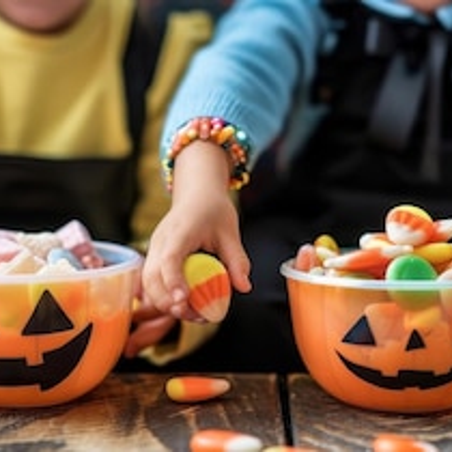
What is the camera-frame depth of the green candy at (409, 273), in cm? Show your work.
Opposite edges: (411, 254), (411, 310)
Physical span across the line of sight ~ 4.3 cm
Apparent span = 310 - 254 = 56 px
Focal length ~ 1470 px
Distance from the camera = focal length * physical span / apparent span = 1470 * 4.3 / 56 = 112.9 cm
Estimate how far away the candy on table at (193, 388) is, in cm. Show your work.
Opposite edges: (164, 389), (230, 389)
Physical span across the line of sight ~ 5.5 cm
Apparent span = 230 - 164 = 66 px
Distance from the camera = focal length * physical span / apparent span = 1470 * 5.5 / 66 = 122.5 cm
